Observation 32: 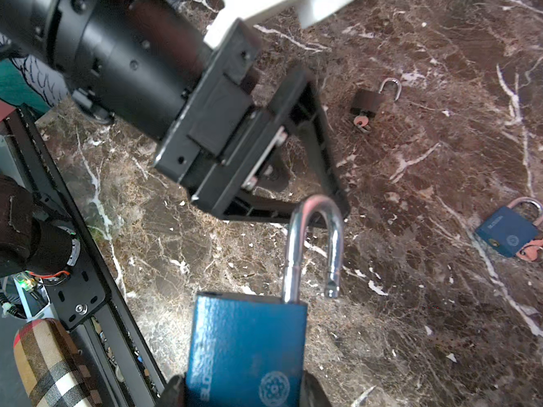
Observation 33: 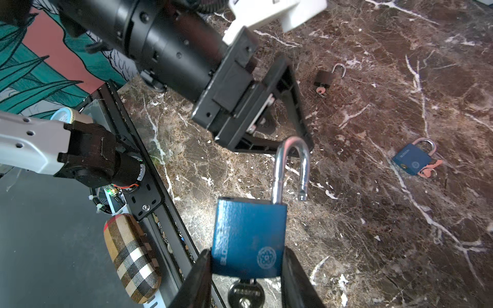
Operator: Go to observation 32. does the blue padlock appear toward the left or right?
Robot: Right.
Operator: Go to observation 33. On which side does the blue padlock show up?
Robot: Right.
